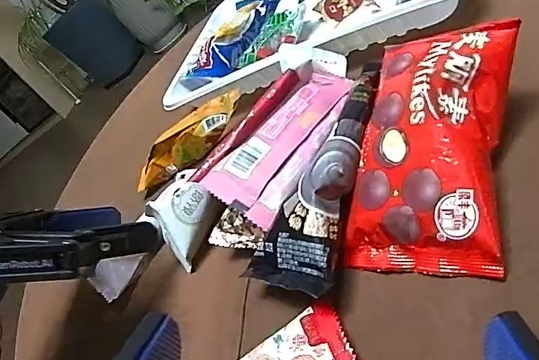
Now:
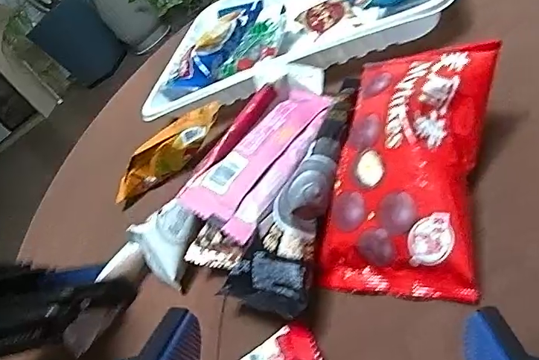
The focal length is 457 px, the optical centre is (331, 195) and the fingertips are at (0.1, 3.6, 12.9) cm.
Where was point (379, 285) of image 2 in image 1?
[405, 262]
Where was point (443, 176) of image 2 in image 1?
[467, 153]
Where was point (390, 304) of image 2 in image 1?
[416, 282]
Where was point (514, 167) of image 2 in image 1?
[538, 144]
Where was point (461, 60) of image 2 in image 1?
[481, 38]
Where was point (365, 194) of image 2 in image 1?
[390, 172]
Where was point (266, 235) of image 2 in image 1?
[290, 215]
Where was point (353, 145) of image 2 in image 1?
[376, 124]
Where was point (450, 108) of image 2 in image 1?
[472, 86]
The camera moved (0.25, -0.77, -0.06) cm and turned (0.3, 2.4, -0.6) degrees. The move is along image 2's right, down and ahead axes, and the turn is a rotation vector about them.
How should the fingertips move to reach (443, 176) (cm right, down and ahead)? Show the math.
In image 1: (467, 153)
Lens distortion: small
Without the rotation = (467, 153) rotated by (-0.3, -2.4, 0.6) degrees = (447, 157)
Shift in y = 157 − 176 = -19 px
Pixels from centre = 157 − 195 = -38 px
Depth = (focal length × move down − pixels from centre × move ahead) / shift = (457 × (-0.77) − (-38) × (-0.06)) / (-19) = (-351.89 − 2.28) / (-19) = -354.17 / (-19) = 18.6 cm
Right of the camera = (x − centre x) × depth / focal length = (443 − 331) × 18.6 / 457 = 4.6 cm
Down from the camera = (y − centre y) × depth / focal length = (176 − 195) × 18.6 / 457 = -0.8 cm
From the fingertips = (right, down, depth) − fingertips = (4.6, -0.8, 18.6) − (0.1, 3.6, 12.9) = (4.5, -4.4, 5.7) cm
Between the fingers? no
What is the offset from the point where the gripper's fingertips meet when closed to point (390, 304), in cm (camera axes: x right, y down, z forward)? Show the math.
In image 1: (416, 282)
Lens distortion: small
Without the rotation = (416, 282) rotated by (-0.3, -2.4, 0.6) degrees = (395, 285)
Shift in y = 285 − 304 = -19 px
Pixels from centre = 285 − 195 = 90 px
Depth = (focal length × move down − pixels from centre × move ahead) / shift = (457 × (-0.77) − 90 × (-0.06)) / (-19) = (-351.89 − (-5.4)) / (-19) = -346.49 / (-19) = 18.2 cm
Right of the camera = (x − centre x) × depth / focal length = (390 − 331) × 18.2 / 457 = 2.3 cm
Down from the camera = (y − centre y) × depth / focal length = (304 − 195) × 18.2 / 457 = 4.3 cm
From the fingertips = (right, down, depth) − fingertips = (2.3, 4.3, 18.2) − (0.1, 3.6, 12.9) = (2.2, 0.7, 5.3) cm
Between the fingers? no
